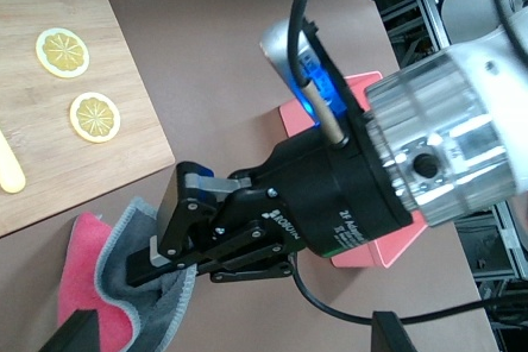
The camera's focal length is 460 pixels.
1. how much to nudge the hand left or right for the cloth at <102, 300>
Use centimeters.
About 11.3cm left.
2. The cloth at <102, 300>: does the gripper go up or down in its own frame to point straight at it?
It's down.
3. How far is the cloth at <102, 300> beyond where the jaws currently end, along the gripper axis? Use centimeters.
Roughly 17.5cm.
